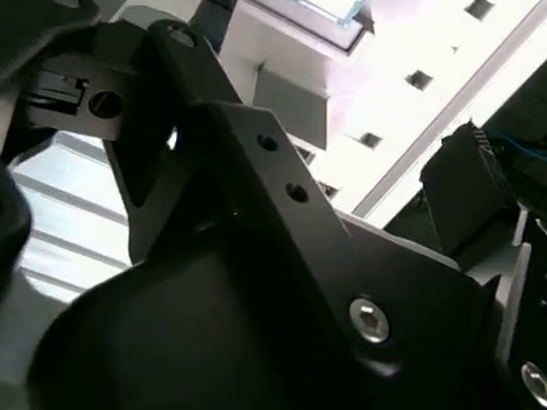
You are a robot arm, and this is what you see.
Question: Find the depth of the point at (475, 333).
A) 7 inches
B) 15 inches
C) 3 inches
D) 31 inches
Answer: C

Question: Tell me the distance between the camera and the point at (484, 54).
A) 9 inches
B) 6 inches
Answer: A

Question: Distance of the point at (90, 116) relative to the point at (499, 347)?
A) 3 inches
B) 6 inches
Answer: A

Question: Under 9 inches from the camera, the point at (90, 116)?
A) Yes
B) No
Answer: A

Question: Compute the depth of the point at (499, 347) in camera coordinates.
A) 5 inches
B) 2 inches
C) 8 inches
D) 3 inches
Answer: D

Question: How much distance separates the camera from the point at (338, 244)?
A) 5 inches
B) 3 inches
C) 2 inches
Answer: B

